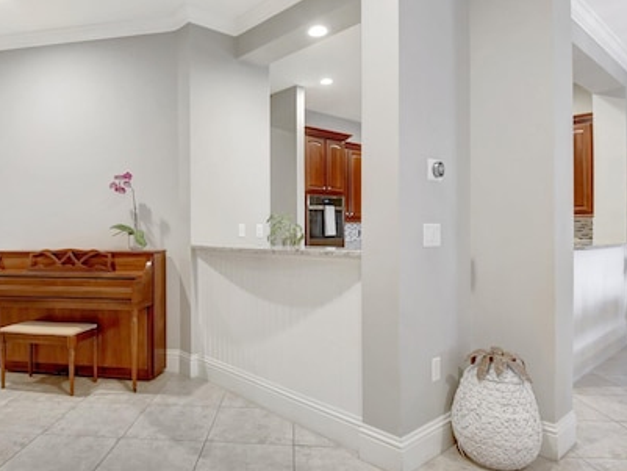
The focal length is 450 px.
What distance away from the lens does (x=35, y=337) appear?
110 inches

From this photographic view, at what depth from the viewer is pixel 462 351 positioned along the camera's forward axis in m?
2.56

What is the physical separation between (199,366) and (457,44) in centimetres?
273

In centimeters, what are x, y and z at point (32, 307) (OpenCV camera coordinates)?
(-212, 54, 308)

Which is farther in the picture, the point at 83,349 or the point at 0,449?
the point at 83,349

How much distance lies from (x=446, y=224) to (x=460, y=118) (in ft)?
1.93

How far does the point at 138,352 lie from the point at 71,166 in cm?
168

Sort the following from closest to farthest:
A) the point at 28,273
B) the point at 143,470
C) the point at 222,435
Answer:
the point at 143,470 → the point at 222,435 → the point at 28,273

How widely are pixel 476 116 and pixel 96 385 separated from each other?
3037mm

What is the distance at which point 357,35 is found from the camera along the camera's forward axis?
3840 millimetres

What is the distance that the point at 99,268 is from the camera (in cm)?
318

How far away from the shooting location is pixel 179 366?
341cm

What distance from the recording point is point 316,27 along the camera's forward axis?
3132mm

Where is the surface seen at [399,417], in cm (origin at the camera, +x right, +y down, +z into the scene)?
(38, 83, 214)

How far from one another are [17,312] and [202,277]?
60.6 inches

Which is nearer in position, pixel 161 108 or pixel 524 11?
pixel 524 11

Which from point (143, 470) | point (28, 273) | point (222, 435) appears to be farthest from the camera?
point (28, 273)

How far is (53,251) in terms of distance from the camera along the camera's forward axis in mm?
3269

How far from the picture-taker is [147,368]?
319 centimetres

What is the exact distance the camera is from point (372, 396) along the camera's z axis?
2225 mm

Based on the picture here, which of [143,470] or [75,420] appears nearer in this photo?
[143,470]

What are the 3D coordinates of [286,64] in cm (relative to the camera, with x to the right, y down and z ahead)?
(-28, -167, 436)

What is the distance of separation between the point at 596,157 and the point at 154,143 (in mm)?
4469
